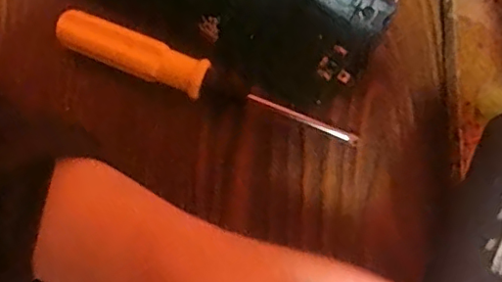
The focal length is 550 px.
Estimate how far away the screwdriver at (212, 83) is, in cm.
27.7
